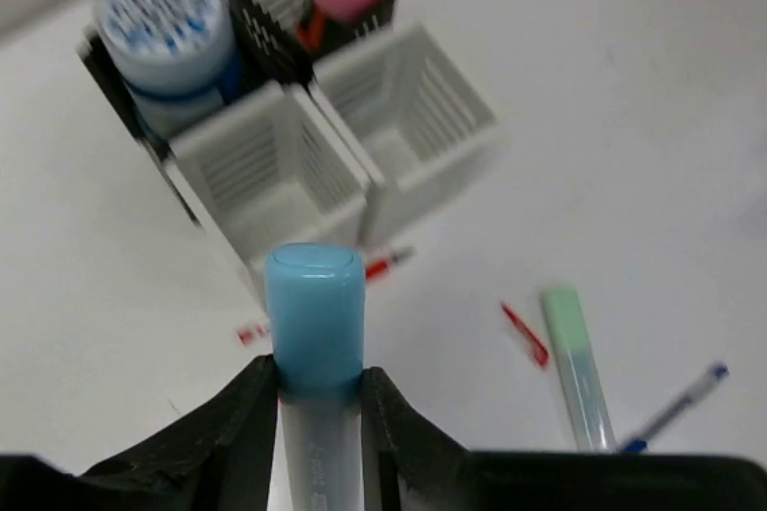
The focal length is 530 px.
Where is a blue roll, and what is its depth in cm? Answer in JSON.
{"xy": [163, 42], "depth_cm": 25.0}
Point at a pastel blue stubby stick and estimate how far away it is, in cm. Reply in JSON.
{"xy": [316, 341], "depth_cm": 13.3}
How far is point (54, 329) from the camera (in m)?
0.358
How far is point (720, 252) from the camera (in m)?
0.392
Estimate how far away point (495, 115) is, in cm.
29.0
